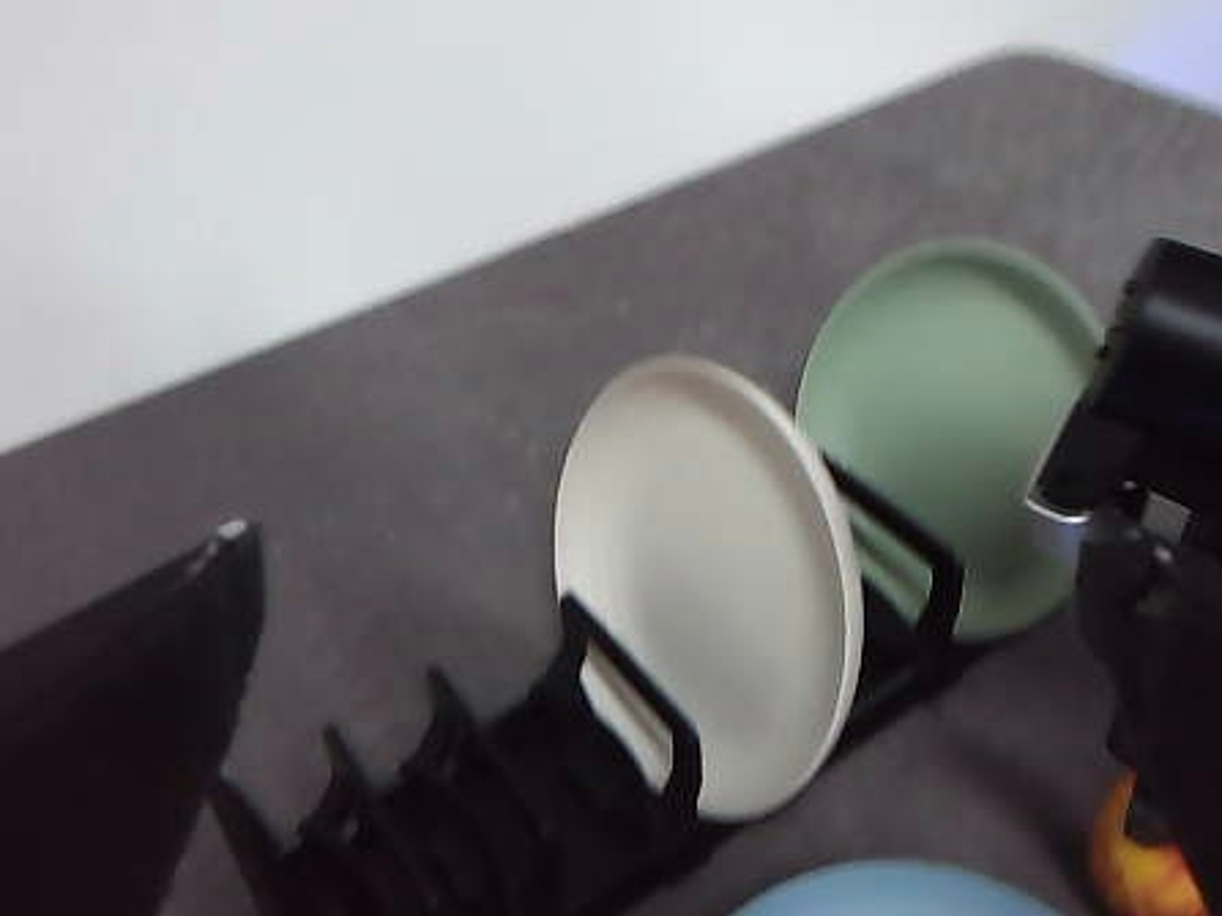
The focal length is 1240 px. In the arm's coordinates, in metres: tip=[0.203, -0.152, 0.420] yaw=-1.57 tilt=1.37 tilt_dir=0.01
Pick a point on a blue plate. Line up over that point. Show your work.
Blue plate: pixel (859, 909)
Where the gripper would land: below the picture
Gap right in the picture ≈ 0.046 m
Gap up in the picture ≈ 0.206 m
Picture right, in the arm's axes = (cos(yaw), sin(yaw)) = (cos(-1.57), sin(-1.57)) = (0.001, -1.000)
Picture up, in the arm's axes = (-sin(yaw), cos(yaw)) = (1.000, 0.001)
Move = gap right * picture right + gap up * picture up = 0.046 * (0.001, -1.000) + 0.206 * (1.000, 0.001) = (0.206, -0.046) m
Target = tip + move = (0.203, -0.152) + (0.206, -0.046) = (0.409, -0.198) m
Distance to move = sqrt(0.206^2 + (-0.046)^2) = 0.211 m
Lined up already (within 0.02 m)? 0.211 >= 0.02, so no
